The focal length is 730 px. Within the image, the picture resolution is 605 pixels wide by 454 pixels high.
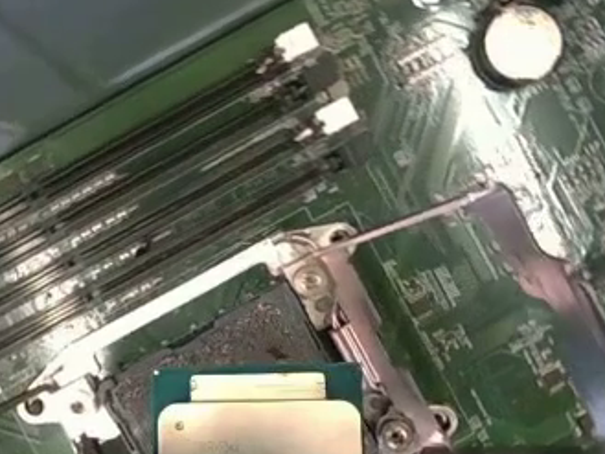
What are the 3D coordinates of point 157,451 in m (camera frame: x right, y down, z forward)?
(-0.031, 0.047, 0.151)

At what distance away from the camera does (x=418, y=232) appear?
0.659 ft

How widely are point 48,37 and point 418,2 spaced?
0.352 feet

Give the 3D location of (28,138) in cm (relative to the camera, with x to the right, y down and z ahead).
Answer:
(-7.3, -2.4, 18.8)

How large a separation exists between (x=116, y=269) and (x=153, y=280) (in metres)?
0.010

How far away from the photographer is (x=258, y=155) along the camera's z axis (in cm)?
19.2

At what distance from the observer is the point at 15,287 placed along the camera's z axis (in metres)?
0.188

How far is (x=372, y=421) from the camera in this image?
0.195m

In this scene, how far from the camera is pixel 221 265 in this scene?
194 mm

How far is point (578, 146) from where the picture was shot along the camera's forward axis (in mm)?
205

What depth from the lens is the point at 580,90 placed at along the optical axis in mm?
204

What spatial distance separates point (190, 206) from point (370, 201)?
0.048 metres

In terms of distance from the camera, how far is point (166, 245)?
0.626 feet

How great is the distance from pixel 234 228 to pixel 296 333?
0.105 ft

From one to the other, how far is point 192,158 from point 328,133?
0.037m

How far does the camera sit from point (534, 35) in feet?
0.645

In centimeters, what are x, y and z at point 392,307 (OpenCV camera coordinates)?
(2.4, 2.2, 20.1)

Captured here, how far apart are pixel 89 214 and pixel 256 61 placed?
0.060m
